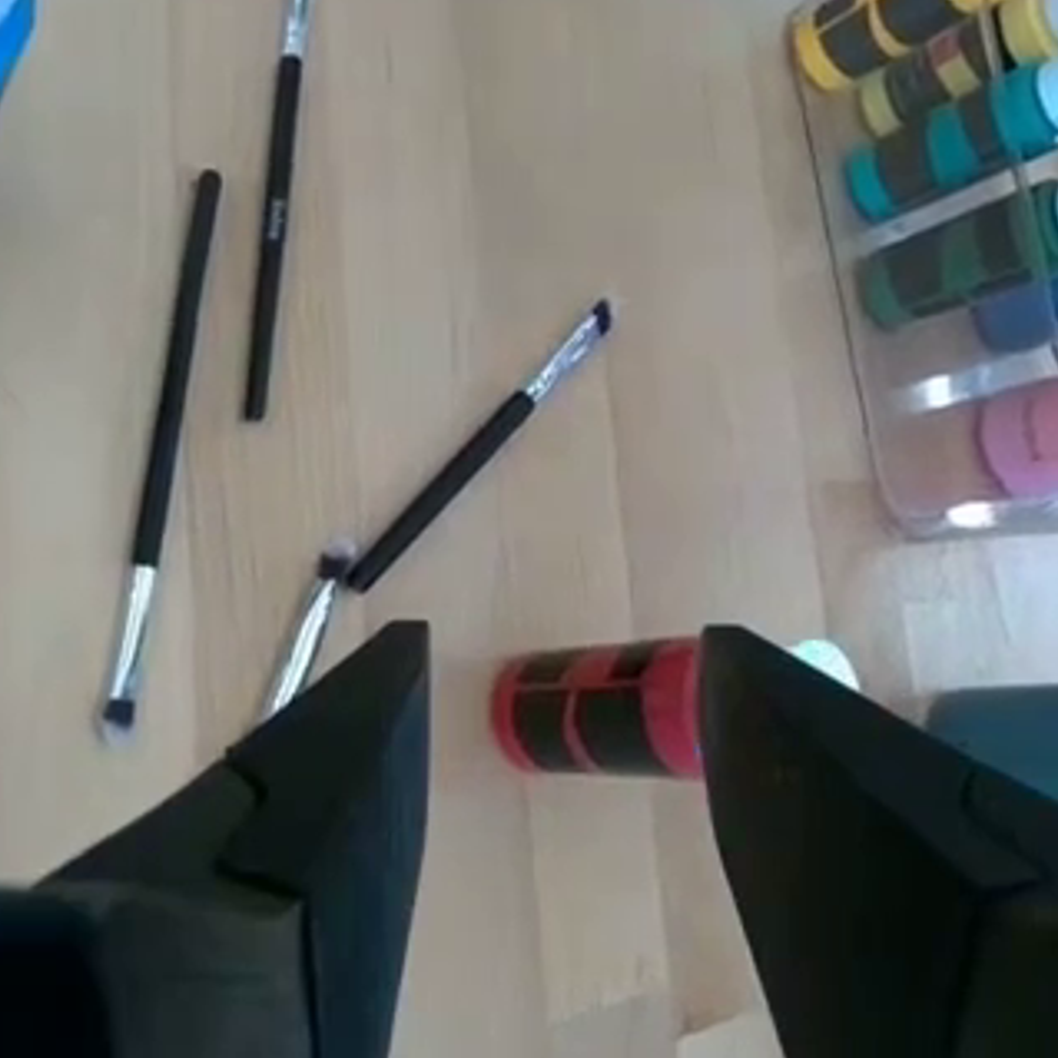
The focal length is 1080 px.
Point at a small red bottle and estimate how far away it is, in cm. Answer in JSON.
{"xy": [598, 711], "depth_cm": 26.3}
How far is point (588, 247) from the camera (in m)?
0.356
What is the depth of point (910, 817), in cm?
6.7
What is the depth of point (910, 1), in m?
0.399
